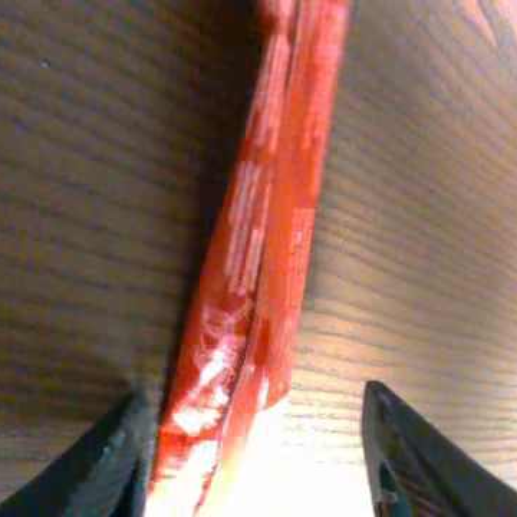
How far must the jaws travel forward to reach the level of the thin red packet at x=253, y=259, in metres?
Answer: 0.010 m
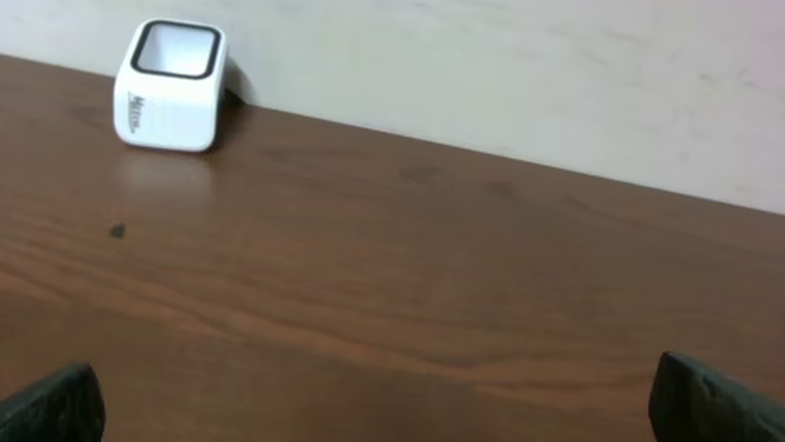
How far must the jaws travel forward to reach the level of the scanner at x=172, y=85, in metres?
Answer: 0.389 m
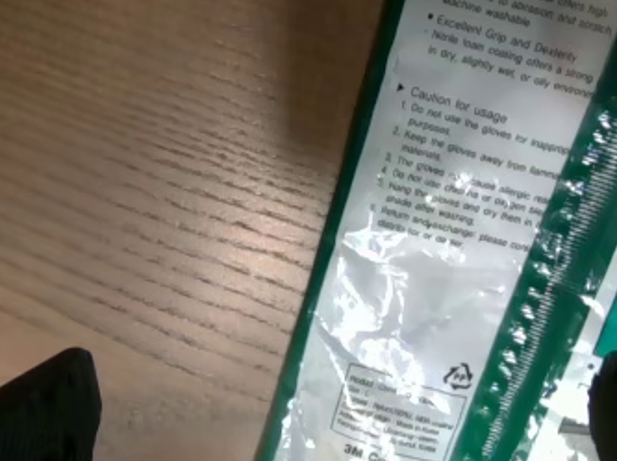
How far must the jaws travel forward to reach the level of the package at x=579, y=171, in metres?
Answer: 0.063 m
